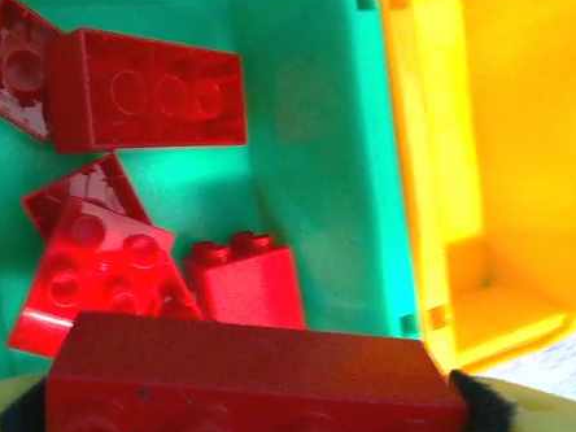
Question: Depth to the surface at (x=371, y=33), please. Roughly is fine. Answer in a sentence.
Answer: Looking through the camera, the surface at (x=371, y=33) is about 13 cm away.

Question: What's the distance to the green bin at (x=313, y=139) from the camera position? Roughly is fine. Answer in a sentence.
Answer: Measured from the camera, the green bin at (x=313, y=139) is 16 cm away.

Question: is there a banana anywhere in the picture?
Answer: no, there's no banana in view.

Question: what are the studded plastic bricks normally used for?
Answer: they're toy bricks that you snap together to build things.

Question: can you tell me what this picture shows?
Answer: it shows red toy bricks in a green bin, with another red brick held close to the camera and an empty-looking yellow-orange bin to the right.

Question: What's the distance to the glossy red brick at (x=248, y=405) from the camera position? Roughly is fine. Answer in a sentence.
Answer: The depth of the glossy red brick at (x=248, y=405) is 8 cm.

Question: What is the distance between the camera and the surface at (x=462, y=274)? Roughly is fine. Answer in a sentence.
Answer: Seen from the camera, the surface at (x=462, y=274) lies at a depth of 26 cm.

